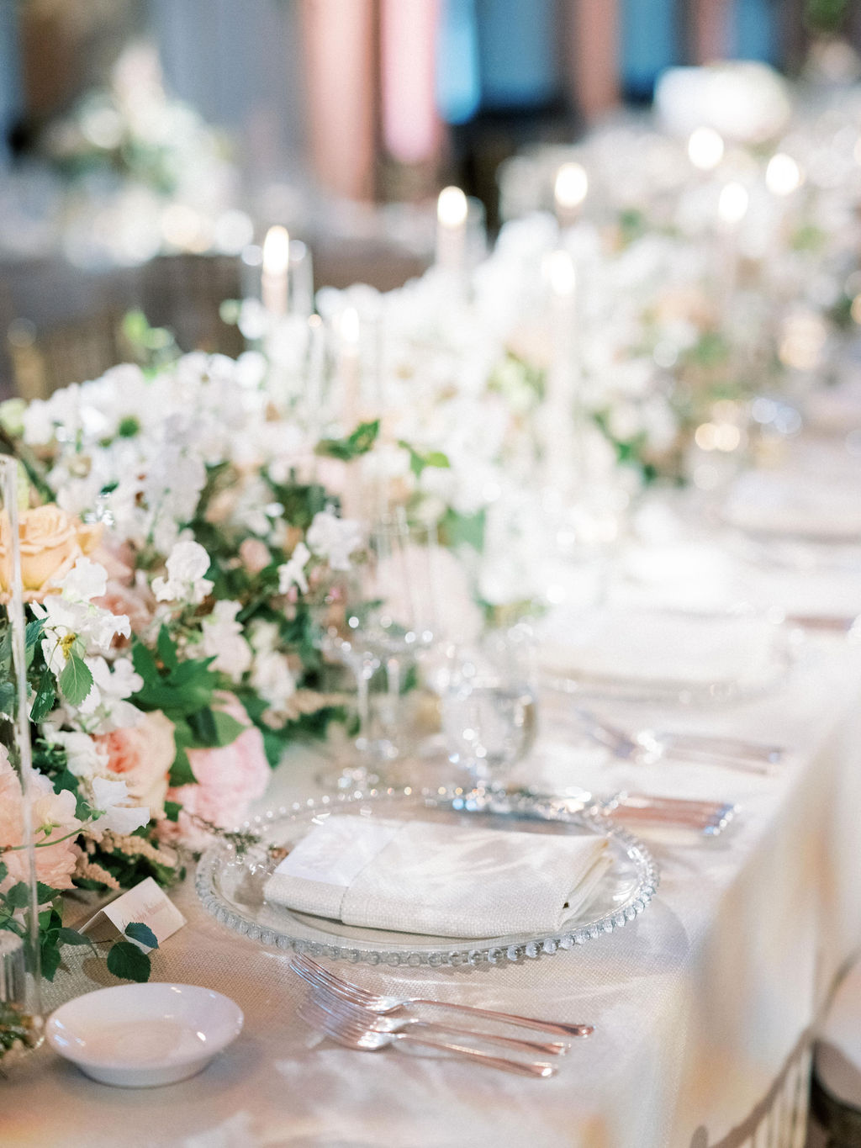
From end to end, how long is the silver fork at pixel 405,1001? 20 cm
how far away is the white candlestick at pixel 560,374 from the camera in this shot 255 cm
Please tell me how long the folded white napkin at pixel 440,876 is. 23 cm
